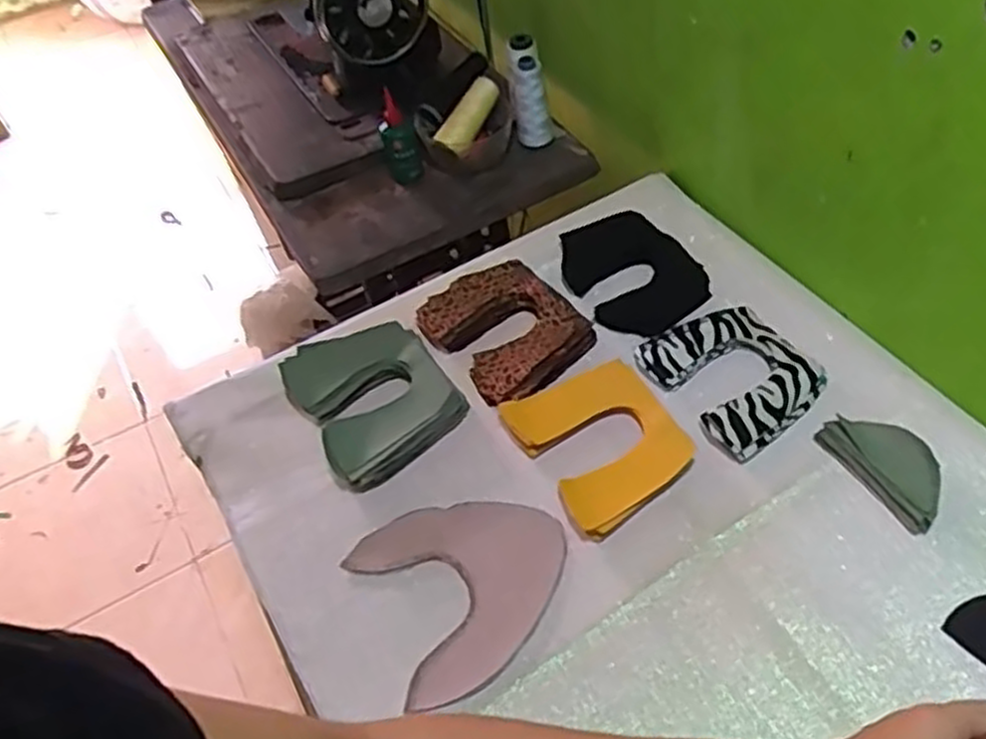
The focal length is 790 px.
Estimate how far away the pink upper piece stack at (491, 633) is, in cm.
64.4
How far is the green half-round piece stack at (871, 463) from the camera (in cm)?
67.7
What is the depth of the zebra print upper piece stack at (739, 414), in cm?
75.1
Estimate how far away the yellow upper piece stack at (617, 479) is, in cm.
70.3
